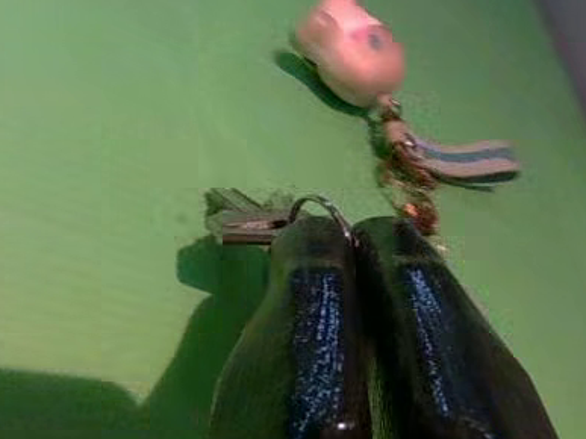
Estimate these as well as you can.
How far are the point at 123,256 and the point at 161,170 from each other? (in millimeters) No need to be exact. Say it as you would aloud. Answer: twenty-three millimetres
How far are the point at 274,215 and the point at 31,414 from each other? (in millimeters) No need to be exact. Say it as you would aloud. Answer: fifty-nine millimetres
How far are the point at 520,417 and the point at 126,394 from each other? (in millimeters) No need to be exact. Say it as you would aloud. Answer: sixty-six millimetres
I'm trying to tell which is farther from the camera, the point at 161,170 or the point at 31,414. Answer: the point at 161,170
